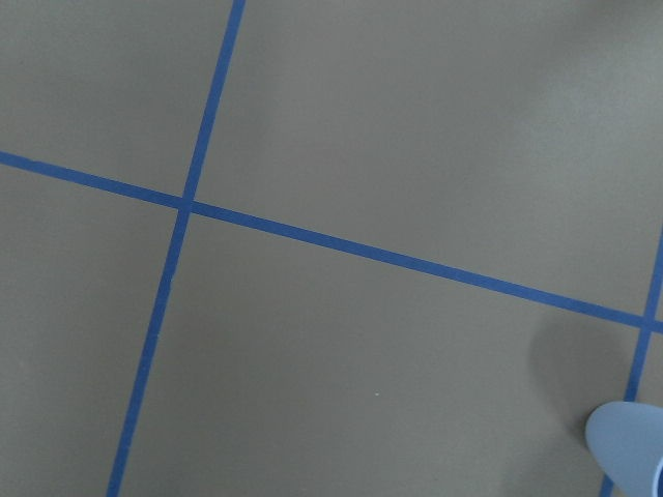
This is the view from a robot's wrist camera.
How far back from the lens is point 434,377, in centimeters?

Approximately 40.3 cm.

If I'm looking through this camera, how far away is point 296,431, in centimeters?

Approximately 40.1 cm.

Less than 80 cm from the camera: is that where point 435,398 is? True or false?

True.

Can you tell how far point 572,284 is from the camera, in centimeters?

Approximately 40.6 cm.

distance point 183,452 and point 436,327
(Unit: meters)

Approximately 0.234 m.

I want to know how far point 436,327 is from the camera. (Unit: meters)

Approximately 0.404 m.

